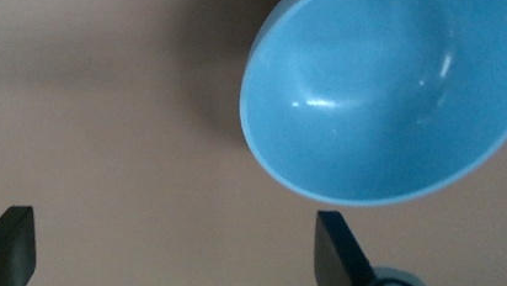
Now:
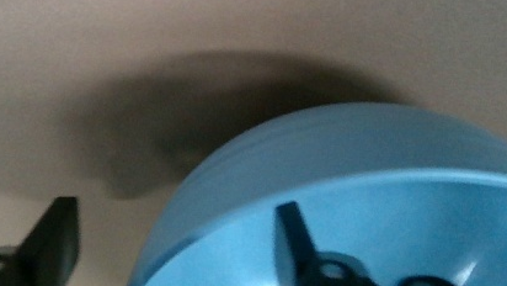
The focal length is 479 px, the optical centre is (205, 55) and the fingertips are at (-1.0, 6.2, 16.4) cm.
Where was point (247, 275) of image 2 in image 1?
[301, 82]
